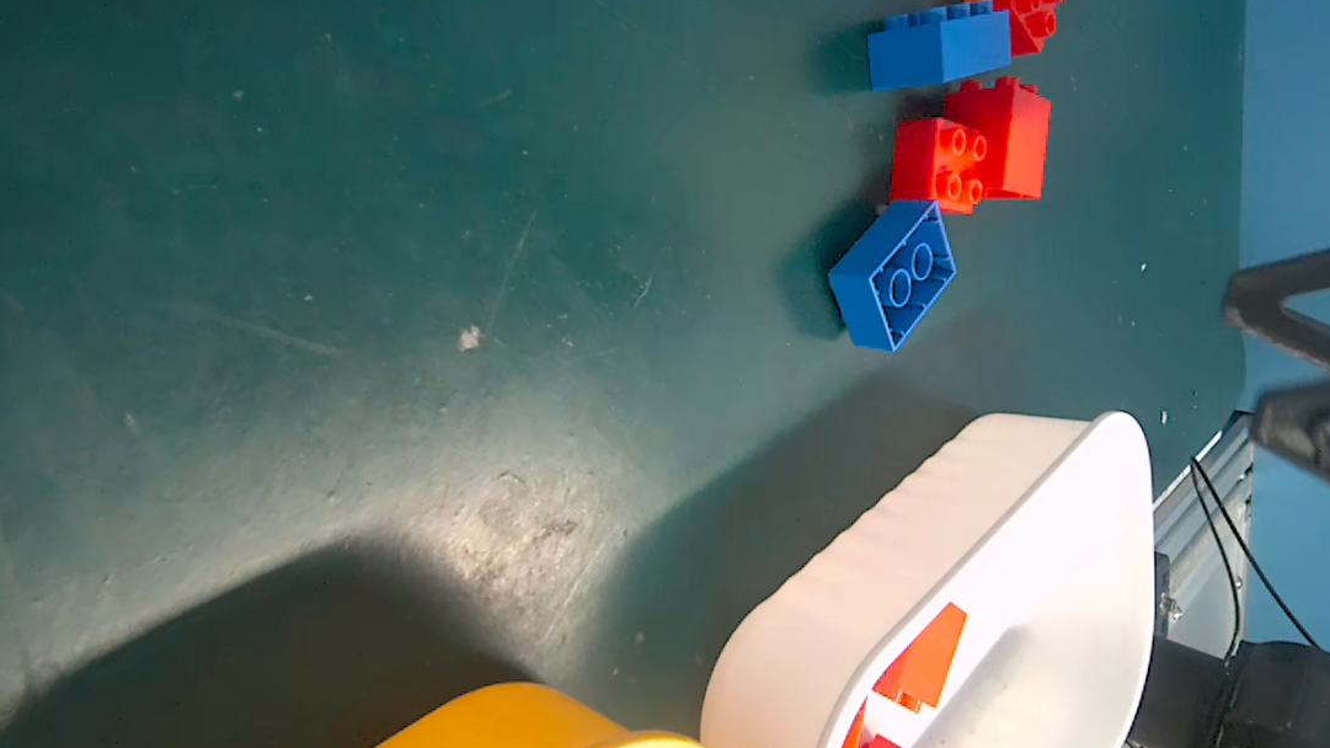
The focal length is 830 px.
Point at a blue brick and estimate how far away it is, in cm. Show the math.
Position in the image: (893, 272)
Endpoints: (847, 327), (943, 225)
Apparent span = sqrt((943 - 847)**2 + (327 - 225)**2) = 140 px
Real span ~ 5.5 cm
Distance from the camera = focal length * real span / apparent span = 830 * 5.5 / 140 = 32.6 cm
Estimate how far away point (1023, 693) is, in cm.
40.7
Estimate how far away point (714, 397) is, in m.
0.28
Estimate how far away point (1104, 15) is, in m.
0.44
